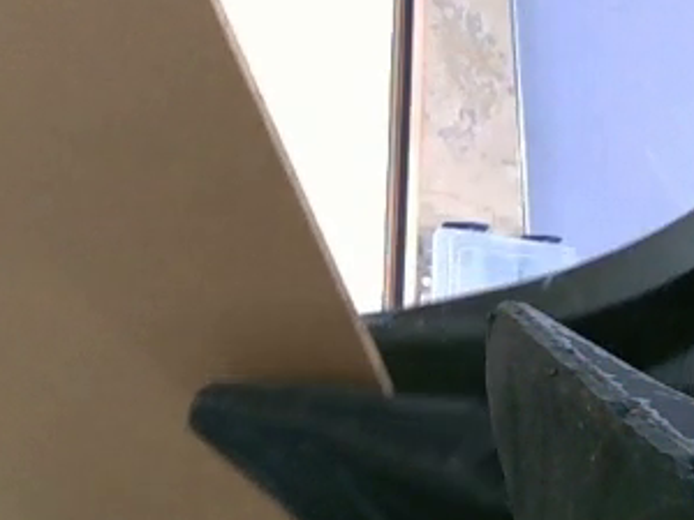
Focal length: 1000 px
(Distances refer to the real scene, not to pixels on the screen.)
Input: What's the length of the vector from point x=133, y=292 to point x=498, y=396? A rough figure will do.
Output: 12 cm
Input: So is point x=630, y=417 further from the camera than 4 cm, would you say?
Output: yes
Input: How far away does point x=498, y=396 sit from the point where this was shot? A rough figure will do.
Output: 14 cm
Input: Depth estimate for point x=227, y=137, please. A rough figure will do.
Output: 19 cm
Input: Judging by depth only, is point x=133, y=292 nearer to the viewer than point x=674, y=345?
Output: no
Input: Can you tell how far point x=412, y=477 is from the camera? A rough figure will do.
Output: 19 cm
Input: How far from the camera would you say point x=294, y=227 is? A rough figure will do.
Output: 19 cm
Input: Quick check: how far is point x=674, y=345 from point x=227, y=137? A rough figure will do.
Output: 9 cm
